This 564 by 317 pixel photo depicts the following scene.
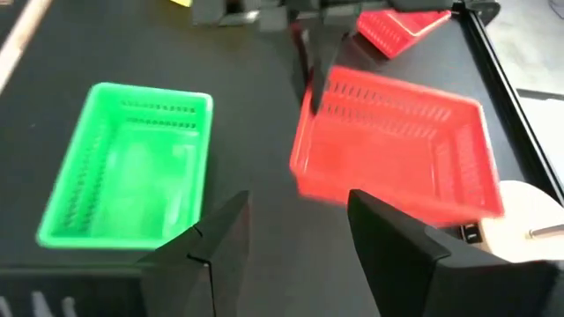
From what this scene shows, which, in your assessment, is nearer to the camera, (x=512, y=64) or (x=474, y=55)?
(x=474, y=55)

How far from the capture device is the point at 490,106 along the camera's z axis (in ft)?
1.514

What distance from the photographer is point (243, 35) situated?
42.6cm

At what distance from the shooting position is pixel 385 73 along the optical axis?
44.9cm

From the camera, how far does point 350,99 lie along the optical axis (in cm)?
26.6

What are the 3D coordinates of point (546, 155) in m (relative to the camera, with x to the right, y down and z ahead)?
(0.384, -0.004, 0.412)

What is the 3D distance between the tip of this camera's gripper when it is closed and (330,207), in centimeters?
22.8

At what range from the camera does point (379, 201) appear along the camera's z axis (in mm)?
96

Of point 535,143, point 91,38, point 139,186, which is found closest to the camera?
point 139,186

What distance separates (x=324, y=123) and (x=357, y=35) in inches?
10.85

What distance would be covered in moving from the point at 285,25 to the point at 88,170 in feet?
0.693

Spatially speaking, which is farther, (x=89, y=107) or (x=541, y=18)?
(x=541, y=18)

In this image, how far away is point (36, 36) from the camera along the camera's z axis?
356 mm

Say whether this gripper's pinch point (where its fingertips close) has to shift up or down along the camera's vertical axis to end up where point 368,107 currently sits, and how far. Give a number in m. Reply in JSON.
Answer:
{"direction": "up", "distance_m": 0.066}

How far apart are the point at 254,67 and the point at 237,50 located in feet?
0.121

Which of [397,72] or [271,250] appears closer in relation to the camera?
[271,250]

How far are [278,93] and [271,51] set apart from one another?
0.078 metres

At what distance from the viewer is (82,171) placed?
248mm

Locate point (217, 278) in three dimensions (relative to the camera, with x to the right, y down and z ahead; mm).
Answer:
(-14, 27, 63)

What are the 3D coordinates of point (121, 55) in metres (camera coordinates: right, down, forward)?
(-0.206, -0.133, 0.369)

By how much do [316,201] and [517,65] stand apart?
8.148 ft

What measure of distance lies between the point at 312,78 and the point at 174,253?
0.187m

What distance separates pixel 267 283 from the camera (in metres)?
0.279

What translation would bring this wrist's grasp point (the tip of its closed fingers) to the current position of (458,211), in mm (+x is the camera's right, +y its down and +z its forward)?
(116, 20, 94)

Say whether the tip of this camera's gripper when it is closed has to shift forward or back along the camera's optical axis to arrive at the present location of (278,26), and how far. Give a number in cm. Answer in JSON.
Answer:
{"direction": "forward", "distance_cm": 9.5}

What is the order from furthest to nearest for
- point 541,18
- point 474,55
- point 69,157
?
point 541,18 → point 474,55 → point 69,157

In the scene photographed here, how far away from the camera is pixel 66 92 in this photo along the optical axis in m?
0.330
